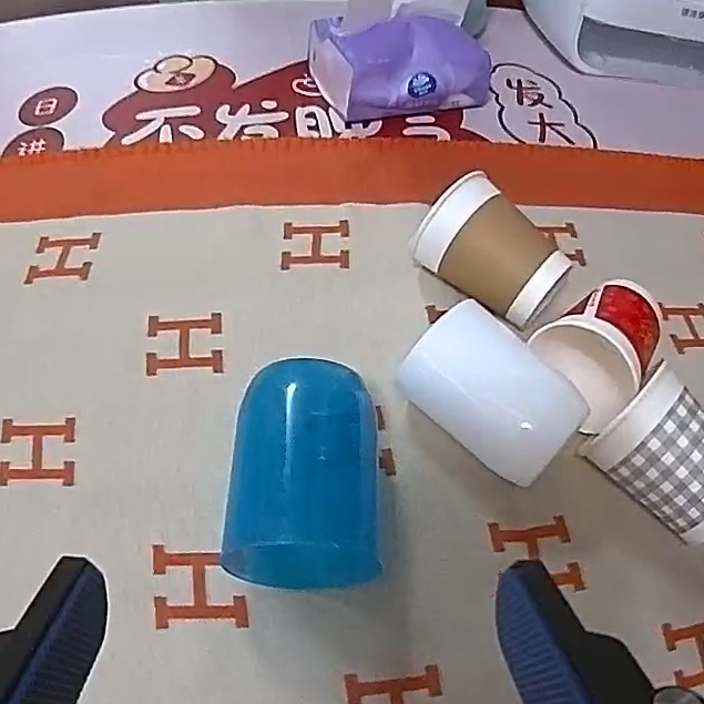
Prompt: Sweeping your eyes right to left across the picture, which one do you see second, the white cup at pixel x=489, y=407 or the blue cup at pixel x=303, y=481?
Response: the blue cup

Prompt: If the photo were rotated 180 degrees, which side of the blue cup at pixel x=303, y=481 would the white cup at pixel x=489, y=407 be on, right or left?
Response: left

